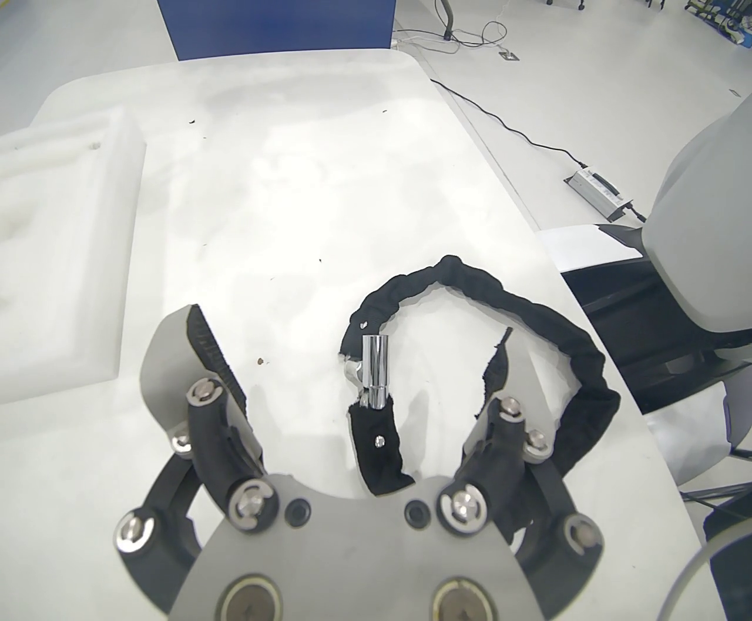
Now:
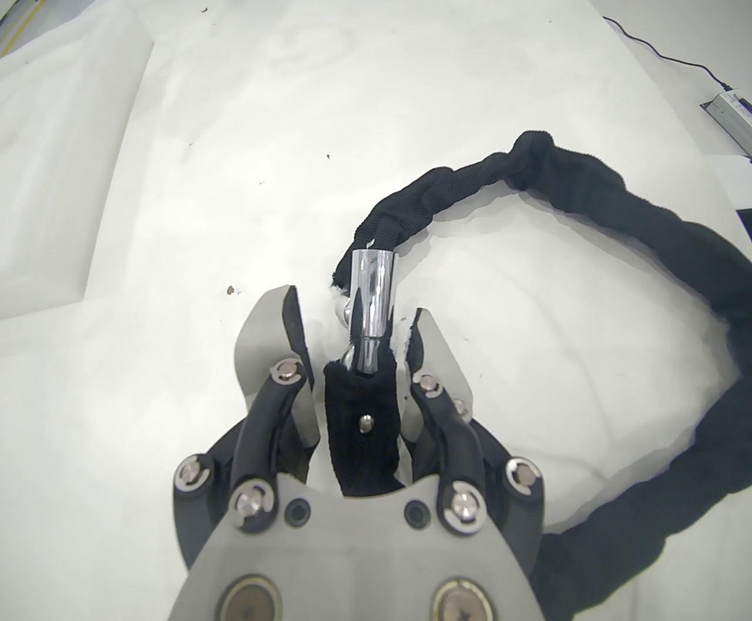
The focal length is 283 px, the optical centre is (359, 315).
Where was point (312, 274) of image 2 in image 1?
[322, 346]
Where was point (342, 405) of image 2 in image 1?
[365, 431]
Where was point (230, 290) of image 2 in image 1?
[260, 361]
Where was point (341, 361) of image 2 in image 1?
[359, 403]
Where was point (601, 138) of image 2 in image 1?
[489, 249]
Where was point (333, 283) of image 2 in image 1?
[340, 352]
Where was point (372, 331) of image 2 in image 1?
[380, 383]
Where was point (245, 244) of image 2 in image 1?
[267, 326]
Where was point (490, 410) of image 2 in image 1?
[447, 423]
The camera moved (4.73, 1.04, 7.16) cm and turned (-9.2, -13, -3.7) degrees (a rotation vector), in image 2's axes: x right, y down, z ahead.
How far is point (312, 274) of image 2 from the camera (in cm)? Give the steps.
Match in image 1: (322, 346)
Lens distortion: small
Without the rotation = (322, 346) rotated by (9.2, 13, 3.7) degrees = (386, 300)
Parallax in x = 386 - 312 = 74 px
Pixels from centre = 386 - 359 = 27 px
Depth = (focal length * move right - pixels from centre * move ahead) / parallax = (283 * 4.73 - 27 * 7.16) / 74 = (1338.59 - 193.32) / 74 = 1145.27 / 74 = 15.5 cm
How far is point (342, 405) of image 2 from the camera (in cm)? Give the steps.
Match in image 1: (365, 431)
Lens distortion: small
Without the rotation = (365, 431) rotated by (9.2, 13, 3.7) degrees = (423, 385)
Parallax in x = 423 - 342 = 81 px
Pixels from centre = 423 - 359 = 64 px
Depth = (focal length * move right - pixels from centre * move ahead) / parallax = (283 * 4.73 - 64 * 7.16) / 81 = (1338.59 - 458.24) / 81 = 880.35 / 81 = 10.9 cm
